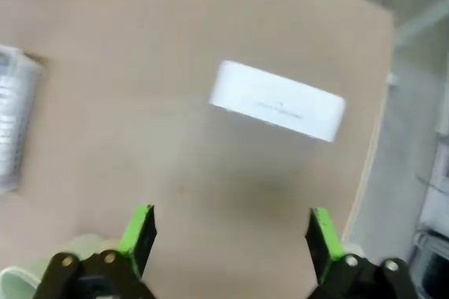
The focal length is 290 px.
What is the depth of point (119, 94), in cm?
36.2
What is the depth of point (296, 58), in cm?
34.6
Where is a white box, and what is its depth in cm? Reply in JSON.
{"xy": [277, 100], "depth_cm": 27.6}
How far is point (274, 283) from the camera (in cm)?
33.3
